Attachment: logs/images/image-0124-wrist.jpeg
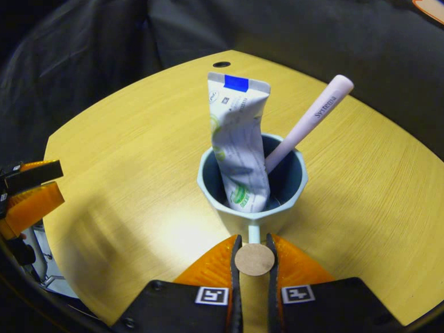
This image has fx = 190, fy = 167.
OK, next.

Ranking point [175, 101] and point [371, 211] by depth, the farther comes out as point [175, 101].
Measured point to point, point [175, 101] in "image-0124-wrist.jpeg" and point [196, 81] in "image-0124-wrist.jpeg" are 10 centimetres apart.
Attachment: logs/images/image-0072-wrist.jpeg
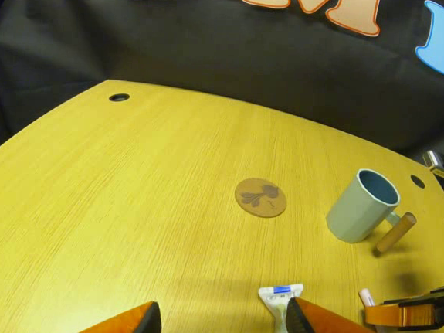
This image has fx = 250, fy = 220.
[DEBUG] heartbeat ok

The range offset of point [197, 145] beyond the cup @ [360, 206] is 17 centimetres.
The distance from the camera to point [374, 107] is 58 centimetres.
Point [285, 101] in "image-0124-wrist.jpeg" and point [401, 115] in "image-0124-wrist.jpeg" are 27 centimetres apart.
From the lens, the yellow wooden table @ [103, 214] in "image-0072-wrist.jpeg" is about 30 centimetres away.
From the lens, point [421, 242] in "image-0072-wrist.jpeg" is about 35 centimetres away.
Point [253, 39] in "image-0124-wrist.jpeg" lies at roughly 42 centimetres from the camera.
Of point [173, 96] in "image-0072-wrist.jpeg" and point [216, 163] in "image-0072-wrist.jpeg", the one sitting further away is point [173, 96] in "image-0072-wrist.jpeg".
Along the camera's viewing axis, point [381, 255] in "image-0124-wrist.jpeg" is 14 centimetres out.
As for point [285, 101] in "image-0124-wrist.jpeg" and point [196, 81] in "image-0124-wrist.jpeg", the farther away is point [196, 81] in "image-0124-wrist.jpeg".
